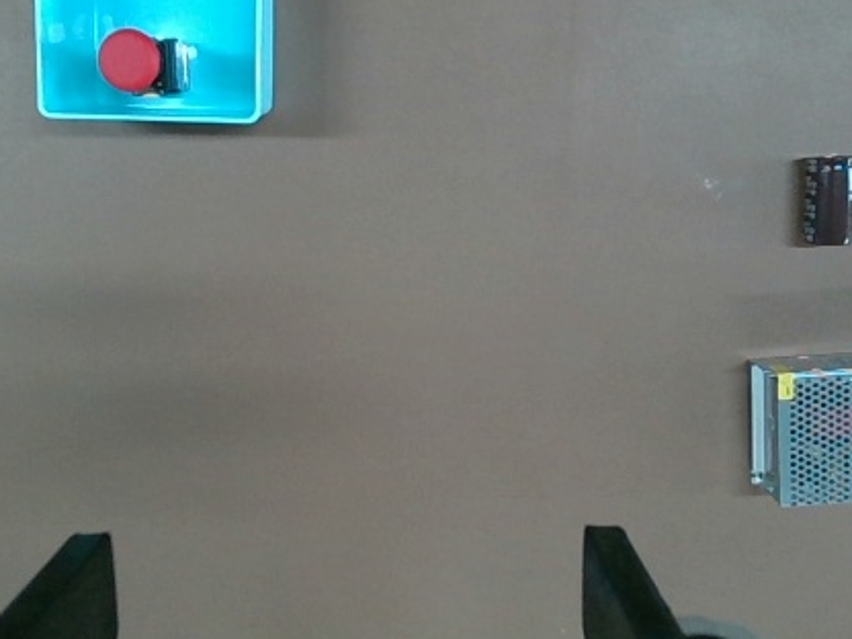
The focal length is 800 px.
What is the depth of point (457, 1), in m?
0.56
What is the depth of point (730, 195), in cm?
56.8
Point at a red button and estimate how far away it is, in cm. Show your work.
Location: (132, 54)
Edge pixels: (107, 37), (152, 82)
Size in pixels = √((152 − 107)² + (82 − 37)²) = 64 px
True size ≈ 3.9 cm
Distance from the camera = focal length × true size ÷ size in pixels = 800 × 3.9 ÷ 64 = 48.8 cm
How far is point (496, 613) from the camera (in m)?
0.61
